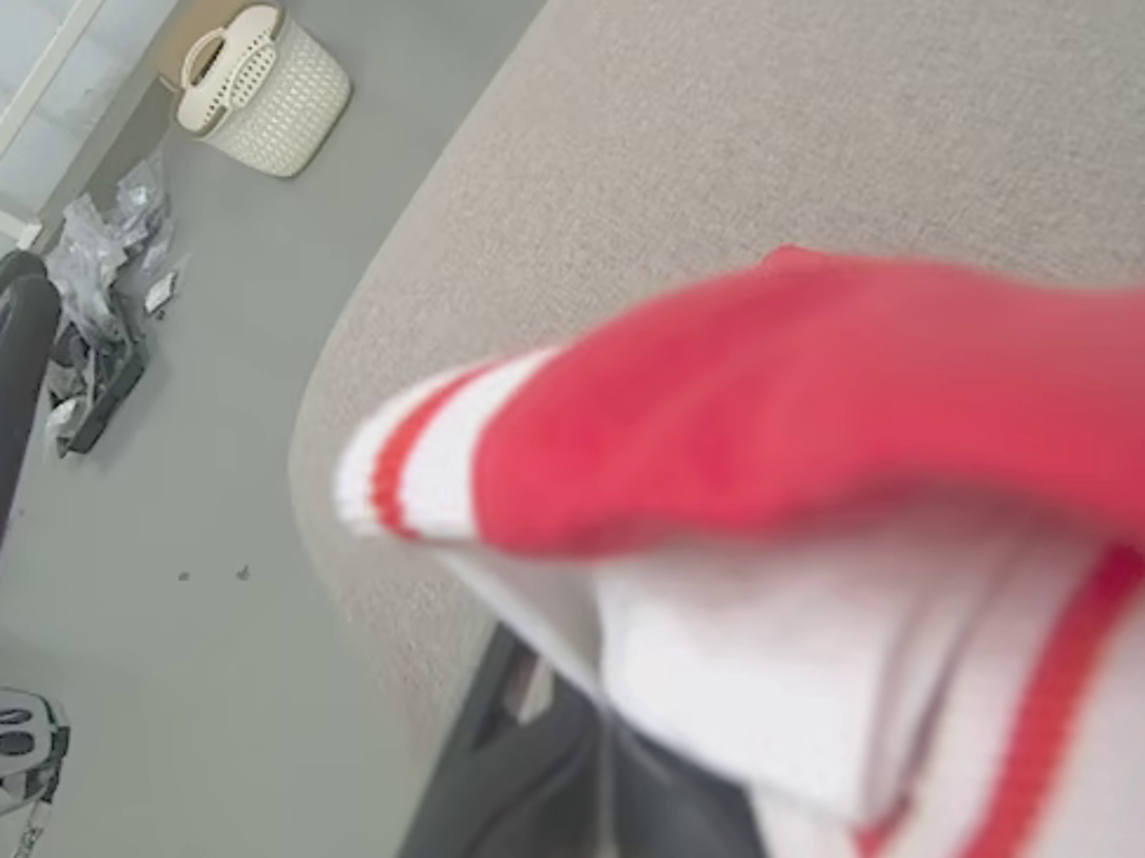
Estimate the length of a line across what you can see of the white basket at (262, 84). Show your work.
Physical span: about 18.9 cm
Endpoints: (219, 150), (300, 29)
Span in pixels = sqrt((300 - 219)^2 + (150 - 29)^2) = 146 px
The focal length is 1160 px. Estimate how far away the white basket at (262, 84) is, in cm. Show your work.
Depth = focal length * physical span / span in pixels = 1160 * 18.9 / 146 = 150.2 cm
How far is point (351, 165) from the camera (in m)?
1.475
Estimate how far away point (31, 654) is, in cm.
148.4
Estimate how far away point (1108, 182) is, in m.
0.274
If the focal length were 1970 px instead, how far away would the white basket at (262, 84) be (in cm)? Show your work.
Depth = focal length * physical span / span in pixels = 1970 * 18.9 / 146 = 255.0 cm
